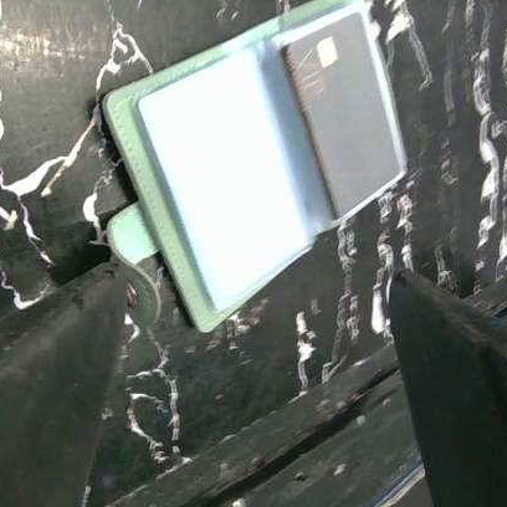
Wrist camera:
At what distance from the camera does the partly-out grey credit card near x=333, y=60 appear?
245 mm
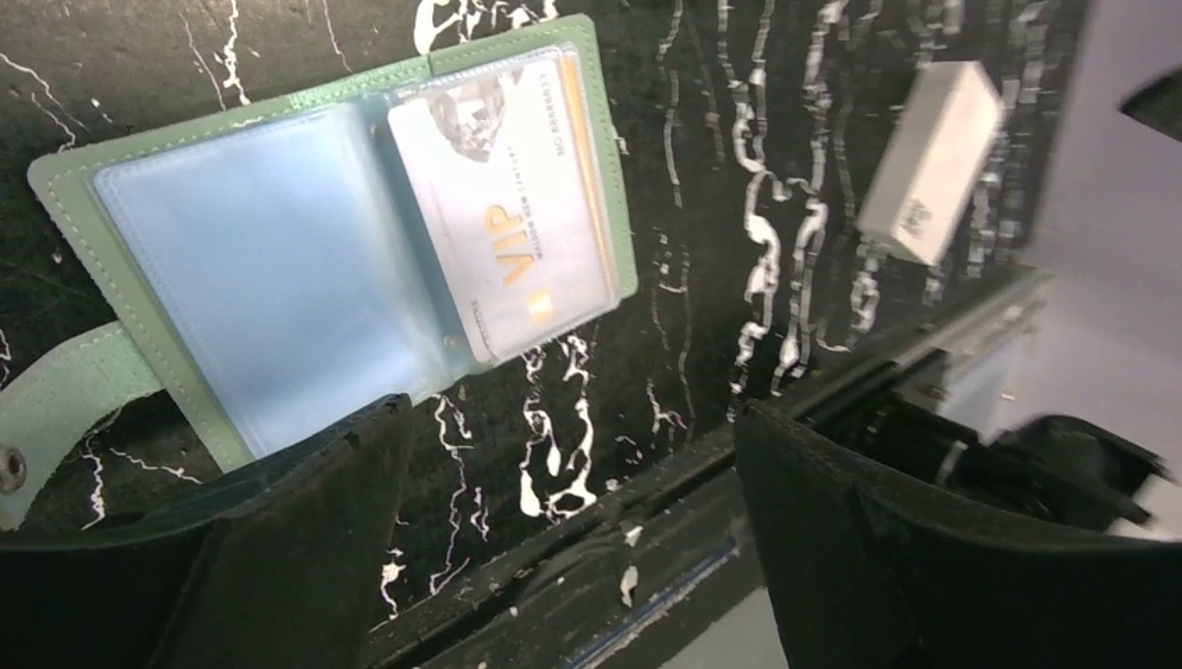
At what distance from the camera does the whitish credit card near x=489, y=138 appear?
180 mm
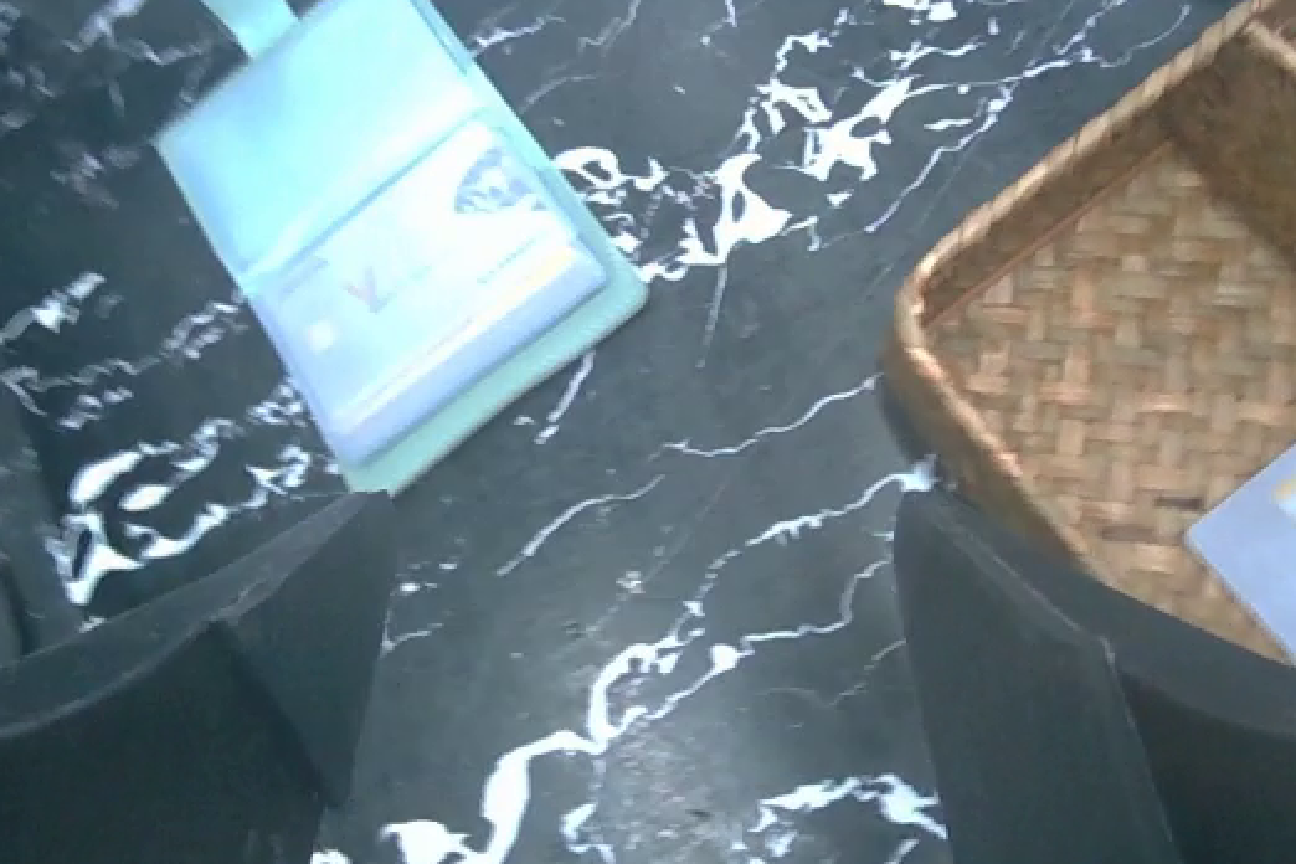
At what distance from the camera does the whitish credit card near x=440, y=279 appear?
308 mm
